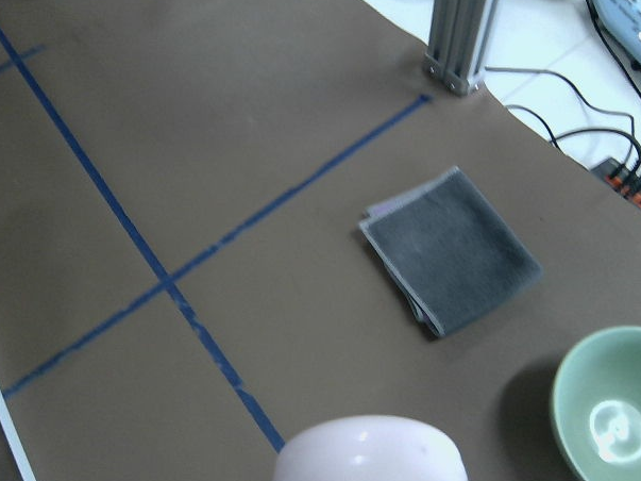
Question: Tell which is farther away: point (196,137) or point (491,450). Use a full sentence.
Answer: Of the two, point (196,137) and point (491,450), the farther is point (196,137).

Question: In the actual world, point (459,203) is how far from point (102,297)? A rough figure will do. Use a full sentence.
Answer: A straight line from point (459,203) to point (102,297) would be 36 cm long.

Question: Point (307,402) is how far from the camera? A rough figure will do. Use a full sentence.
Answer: The scene depth at point (307,402) is 42 cm.

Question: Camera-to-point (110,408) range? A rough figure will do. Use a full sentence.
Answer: In this image, the depth of point (110,408) is roughly 43 cm.

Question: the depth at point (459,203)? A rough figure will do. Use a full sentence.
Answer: Seen from the camera, point (459,203) lies at a depth of 48 cm.

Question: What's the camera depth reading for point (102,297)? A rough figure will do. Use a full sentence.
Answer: The image puts point (102,297) at a depth of 48 cm.

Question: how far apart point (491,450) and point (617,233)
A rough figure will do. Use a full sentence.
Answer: The 3D distance between point (491,450) and point (617,233) comes to 24 cm.

